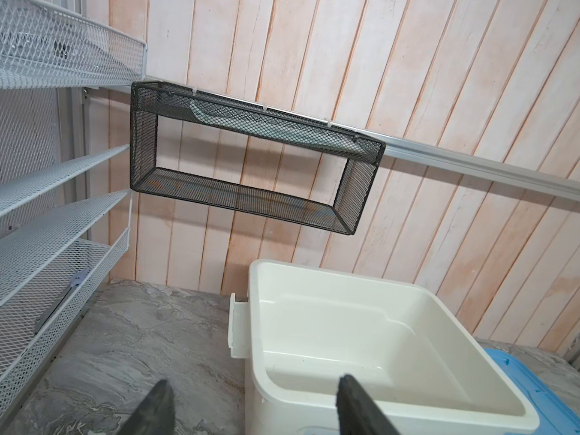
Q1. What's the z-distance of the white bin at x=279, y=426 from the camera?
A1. 30.2 centimeters

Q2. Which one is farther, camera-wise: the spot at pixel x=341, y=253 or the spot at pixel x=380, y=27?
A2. The spot at pixel x=341, y=253

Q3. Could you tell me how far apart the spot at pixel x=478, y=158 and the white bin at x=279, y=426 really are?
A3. 52.5 centimeters

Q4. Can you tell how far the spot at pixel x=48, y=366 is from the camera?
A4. 38.0 centimeters

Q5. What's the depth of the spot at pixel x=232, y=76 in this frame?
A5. 48.4 centimeters

